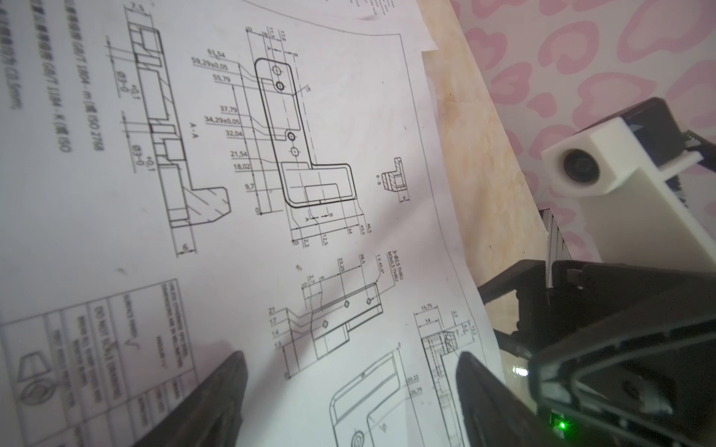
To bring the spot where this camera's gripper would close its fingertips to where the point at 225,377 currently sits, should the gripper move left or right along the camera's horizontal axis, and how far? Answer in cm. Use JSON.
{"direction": "left", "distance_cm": 3.9}

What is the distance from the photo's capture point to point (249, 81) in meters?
0.12

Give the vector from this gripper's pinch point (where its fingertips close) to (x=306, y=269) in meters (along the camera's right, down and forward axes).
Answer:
(-0.020, -0.030, 0.027)

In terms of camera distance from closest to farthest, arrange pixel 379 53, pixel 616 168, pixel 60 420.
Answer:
1. pixel 60 420
2. pixel 616 168
3. pixel 379 53

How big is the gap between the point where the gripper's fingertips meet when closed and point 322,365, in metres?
0.03

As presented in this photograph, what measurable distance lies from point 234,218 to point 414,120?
153 millimetres

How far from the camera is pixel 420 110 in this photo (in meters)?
0.20

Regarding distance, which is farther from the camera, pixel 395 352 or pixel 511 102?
pixel 511 102

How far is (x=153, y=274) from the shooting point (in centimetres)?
8.4

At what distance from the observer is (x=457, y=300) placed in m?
0.19

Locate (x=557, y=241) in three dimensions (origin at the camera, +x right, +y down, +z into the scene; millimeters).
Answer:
(365, 30, 439)

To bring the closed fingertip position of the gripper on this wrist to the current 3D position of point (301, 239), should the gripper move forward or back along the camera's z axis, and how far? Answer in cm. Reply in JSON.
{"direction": "forward", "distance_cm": 2.7}

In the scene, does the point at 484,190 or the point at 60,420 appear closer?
the point at 60,420

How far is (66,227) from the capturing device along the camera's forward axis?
0.07 m

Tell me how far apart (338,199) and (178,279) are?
8.0 cm

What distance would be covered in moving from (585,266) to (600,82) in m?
0.31

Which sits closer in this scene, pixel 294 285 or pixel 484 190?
pixel 294 285

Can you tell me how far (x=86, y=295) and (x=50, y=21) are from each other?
0.08m

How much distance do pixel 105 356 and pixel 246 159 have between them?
0.08m

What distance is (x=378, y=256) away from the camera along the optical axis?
0.495 ft

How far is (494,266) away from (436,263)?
0.370 feet

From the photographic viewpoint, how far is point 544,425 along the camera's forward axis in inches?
2.40

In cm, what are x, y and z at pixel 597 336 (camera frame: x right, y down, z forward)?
(9.5, 4.1, 9.5)

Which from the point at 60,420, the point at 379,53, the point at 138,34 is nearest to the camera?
the point at 60,420

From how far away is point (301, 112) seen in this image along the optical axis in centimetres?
13.1

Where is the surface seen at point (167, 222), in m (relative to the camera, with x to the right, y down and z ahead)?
(-0.064, 0.000, 0.089)

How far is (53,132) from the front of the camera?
0.07 m
